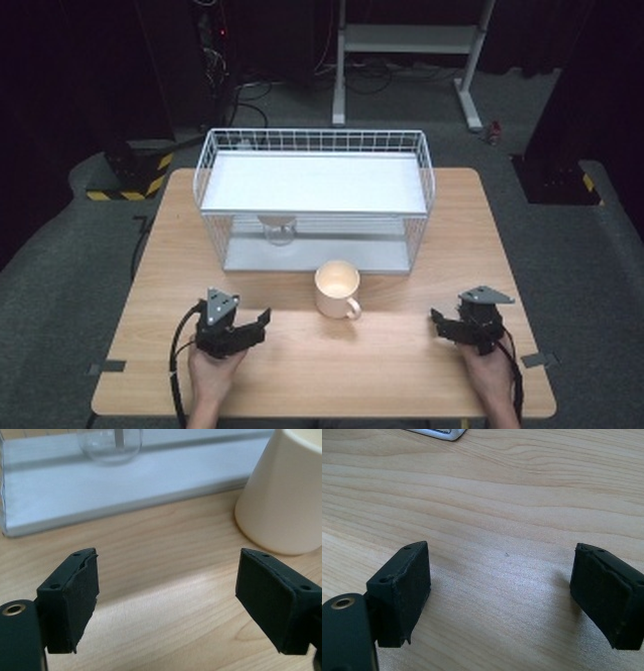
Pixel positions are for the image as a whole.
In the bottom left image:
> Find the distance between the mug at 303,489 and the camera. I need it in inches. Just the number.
6.2
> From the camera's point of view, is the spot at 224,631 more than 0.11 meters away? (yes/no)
yes
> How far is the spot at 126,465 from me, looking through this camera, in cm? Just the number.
23.9
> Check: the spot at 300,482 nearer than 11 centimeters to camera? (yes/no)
no
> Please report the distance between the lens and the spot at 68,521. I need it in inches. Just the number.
7.5
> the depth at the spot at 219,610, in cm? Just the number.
16.5
